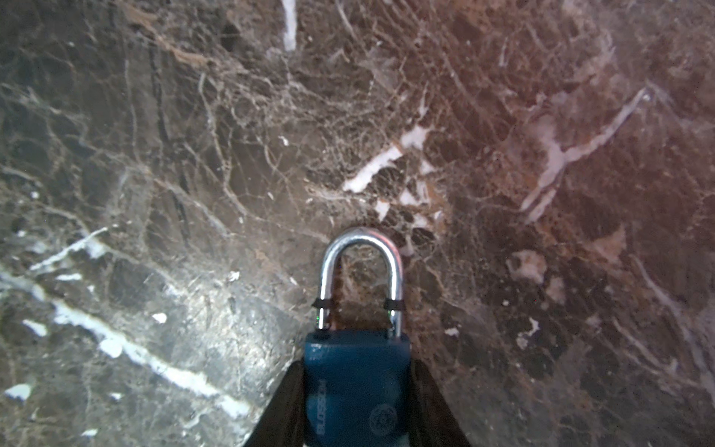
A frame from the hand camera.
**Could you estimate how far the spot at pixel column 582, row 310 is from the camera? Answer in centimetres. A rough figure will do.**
Close to 10 centimetres.

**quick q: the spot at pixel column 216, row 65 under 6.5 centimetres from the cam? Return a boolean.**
False

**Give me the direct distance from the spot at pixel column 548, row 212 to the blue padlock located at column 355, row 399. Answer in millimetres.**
Around 100 millimetres.

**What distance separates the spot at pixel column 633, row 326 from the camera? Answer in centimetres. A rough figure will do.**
I'd say 11 centimetres.

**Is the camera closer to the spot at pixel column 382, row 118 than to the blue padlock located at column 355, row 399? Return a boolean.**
False

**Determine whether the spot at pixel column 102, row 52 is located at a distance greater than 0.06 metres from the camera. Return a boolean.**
True

